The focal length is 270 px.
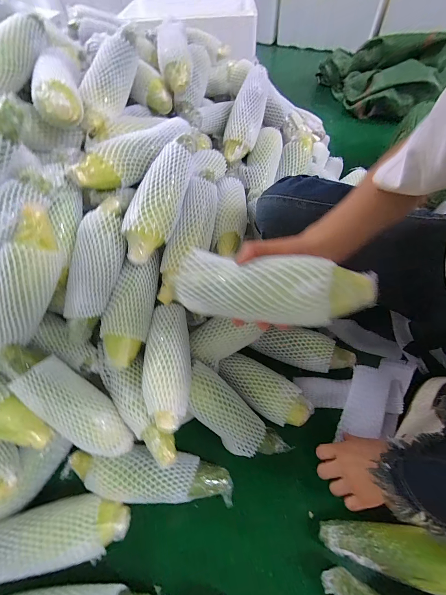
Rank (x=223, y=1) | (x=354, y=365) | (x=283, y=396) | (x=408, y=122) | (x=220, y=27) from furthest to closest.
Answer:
(x=223, y=1)
(x=220, y=27)
(x=408, y=122)
(x=354, y=365)
(x=283, y=396)

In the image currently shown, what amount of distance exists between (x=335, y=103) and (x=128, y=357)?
1530 mm

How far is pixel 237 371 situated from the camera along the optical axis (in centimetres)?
48.6

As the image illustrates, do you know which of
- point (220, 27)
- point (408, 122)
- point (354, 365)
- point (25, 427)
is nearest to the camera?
point (25, 427)

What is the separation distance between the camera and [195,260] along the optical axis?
1.068 ft

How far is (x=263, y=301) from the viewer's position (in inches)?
11.11

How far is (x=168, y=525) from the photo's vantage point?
41.5 cm

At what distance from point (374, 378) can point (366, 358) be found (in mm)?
51

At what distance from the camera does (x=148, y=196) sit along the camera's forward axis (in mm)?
421

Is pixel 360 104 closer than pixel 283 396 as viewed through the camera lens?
No

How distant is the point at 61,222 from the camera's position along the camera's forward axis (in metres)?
0.427

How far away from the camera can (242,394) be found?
47.7 cm

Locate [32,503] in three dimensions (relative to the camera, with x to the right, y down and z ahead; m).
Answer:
(-0.298, 0.321, 0.415)

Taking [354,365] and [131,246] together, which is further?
[354,365]

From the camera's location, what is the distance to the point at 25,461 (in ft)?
1.374

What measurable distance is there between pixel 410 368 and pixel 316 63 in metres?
2.289

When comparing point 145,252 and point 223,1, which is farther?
point 223,1

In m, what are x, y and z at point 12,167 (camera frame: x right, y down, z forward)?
(-0.292, -0.180, 0.369)

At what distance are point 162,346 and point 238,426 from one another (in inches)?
7.08

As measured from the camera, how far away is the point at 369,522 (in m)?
0.384

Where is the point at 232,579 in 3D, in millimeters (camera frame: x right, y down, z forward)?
(13, 403, 381)

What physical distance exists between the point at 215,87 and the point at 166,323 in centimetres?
75.3

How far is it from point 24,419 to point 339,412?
1.681 ft
